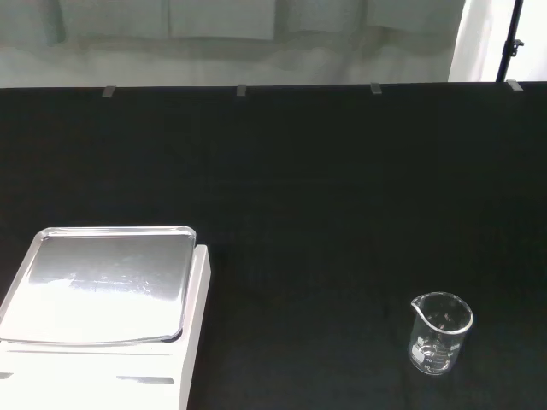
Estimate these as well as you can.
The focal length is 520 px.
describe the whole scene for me A black-covered work surface has a white device with a shiny metal top plate at the lower left and a clear beaker at the lower right. Grey tape pieces run along the far edge of the black cover. Behind it there's a pale hanging sheet and part of a black pole at the upper right.
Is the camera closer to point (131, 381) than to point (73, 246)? Yes.
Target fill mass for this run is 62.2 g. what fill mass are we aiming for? The target fill mass is 62.2 g.
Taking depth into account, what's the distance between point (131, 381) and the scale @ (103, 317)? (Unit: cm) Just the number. 7.0
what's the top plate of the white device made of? Shiny metal, likely stainless steel
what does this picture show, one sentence A beaker and a white scale-like device with a metal plate sitting on a black surface.
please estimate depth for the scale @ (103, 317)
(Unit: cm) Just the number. 53.6
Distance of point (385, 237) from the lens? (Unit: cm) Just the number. 72.4
